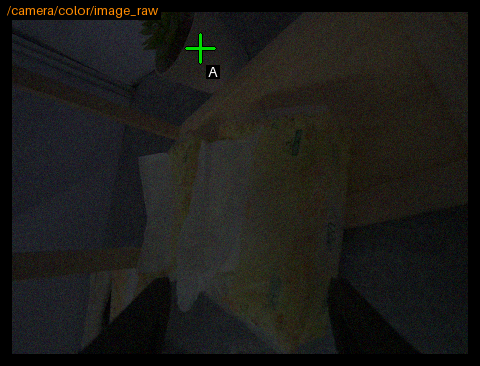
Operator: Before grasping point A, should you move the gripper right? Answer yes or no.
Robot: No
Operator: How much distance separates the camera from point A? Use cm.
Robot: 22.7 centimeters
